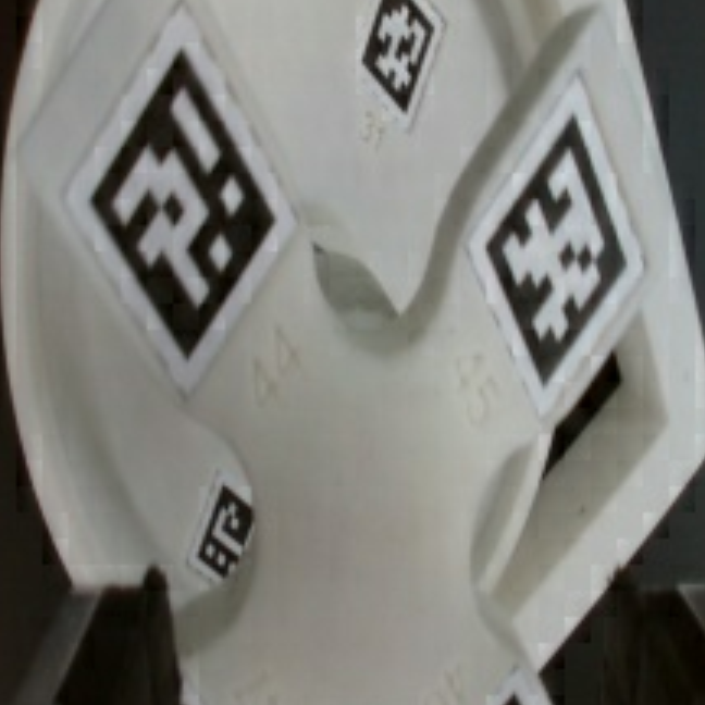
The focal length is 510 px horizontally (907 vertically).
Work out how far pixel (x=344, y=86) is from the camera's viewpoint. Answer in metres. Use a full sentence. Seen from the camera, pixel (x=344, y=86) lies at a depth of 0.187 m.
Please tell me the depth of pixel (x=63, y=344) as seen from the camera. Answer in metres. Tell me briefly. In camera coordinates, pixel (x=63, y=344) has a depth of 0.182 m.
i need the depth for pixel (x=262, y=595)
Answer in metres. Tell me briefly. The camera's distance to pixel (x=262, y=595) comes out to 0.095 m.
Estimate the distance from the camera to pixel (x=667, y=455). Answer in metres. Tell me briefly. The camera sees pixel (x=667, y=455) at a depth of 0.206 m.
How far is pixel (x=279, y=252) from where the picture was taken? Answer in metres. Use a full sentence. From the viewpoint of this photo, pixel (x=279, y=252) is 0.084 m away.
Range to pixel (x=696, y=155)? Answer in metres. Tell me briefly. Pixel (x=696, y=155) lies at roughly 0.216 m from the camera.
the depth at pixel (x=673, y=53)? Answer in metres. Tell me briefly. Pixel (x=673, y=53) has a depth from the camera of 0.208 m.
